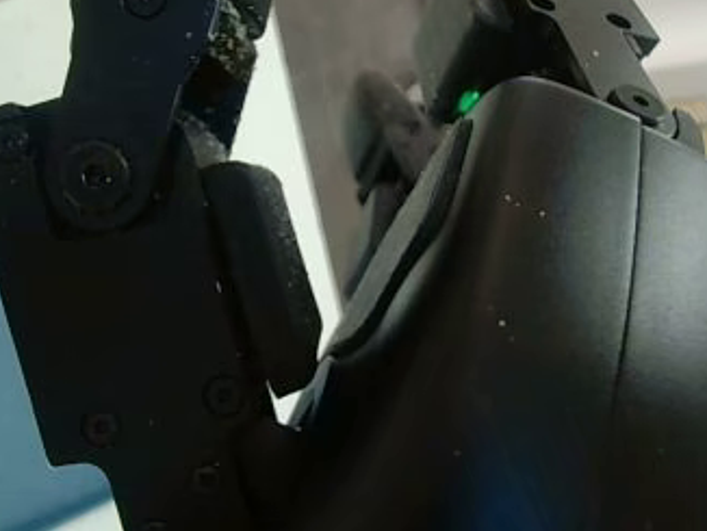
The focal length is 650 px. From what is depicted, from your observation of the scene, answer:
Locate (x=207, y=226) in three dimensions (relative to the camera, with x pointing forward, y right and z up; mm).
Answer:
(74, -17, 4)

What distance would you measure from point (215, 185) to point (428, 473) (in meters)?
0.04

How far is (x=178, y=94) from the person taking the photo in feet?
0.24

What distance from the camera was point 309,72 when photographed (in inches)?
88.94

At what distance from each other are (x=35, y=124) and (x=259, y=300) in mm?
32

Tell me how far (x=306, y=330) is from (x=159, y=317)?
0.02 metres

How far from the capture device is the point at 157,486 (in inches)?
2.86

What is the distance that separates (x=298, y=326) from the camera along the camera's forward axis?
3.04 inches

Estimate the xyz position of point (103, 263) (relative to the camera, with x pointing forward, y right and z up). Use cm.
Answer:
(7.2, -2.8, 0.0)

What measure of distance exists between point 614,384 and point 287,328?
0.04 meters

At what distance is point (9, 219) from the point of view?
0.07 m

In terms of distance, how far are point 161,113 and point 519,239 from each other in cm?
4.1

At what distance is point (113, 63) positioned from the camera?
7.1 cm

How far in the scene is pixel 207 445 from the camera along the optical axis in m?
0.07

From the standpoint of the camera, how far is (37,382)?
7.2 centimetres

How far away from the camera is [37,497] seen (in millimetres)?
298

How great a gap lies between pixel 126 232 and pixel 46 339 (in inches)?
0.59

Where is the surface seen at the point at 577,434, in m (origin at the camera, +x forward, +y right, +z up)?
(0.062, 0.020, -0.015)
